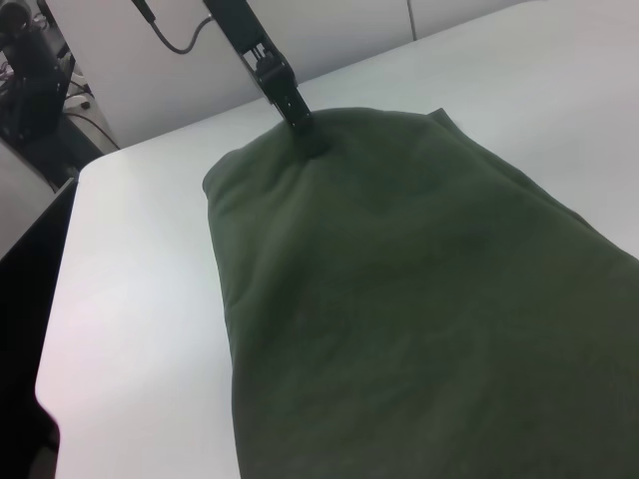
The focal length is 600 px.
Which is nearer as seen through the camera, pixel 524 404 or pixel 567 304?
pixel 524 404

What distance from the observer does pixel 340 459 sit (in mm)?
286

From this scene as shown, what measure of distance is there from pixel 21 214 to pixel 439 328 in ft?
4.792

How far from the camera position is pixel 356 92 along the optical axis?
67.3 centimetres

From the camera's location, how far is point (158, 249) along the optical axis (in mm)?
509

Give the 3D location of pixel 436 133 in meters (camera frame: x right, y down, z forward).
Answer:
(0.093, -0.090, 0.506)

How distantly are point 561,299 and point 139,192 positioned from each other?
43.2 centimetres

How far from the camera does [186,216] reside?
54.4cm

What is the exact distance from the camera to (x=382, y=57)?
0.742 metres

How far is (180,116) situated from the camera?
2.498 ft

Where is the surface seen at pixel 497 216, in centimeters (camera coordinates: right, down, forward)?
(11.5, -1.7, 40.4)

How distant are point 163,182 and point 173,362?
0.278m

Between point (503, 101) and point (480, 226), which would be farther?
point (503, 101)

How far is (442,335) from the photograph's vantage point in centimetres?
33.2

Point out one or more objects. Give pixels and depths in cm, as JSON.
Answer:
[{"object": "shirt", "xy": [419, 320], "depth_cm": 34.5}]

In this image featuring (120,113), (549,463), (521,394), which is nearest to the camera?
(549,463)

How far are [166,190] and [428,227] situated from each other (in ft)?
0.983

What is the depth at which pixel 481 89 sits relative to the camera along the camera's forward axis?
58.9 centimetres
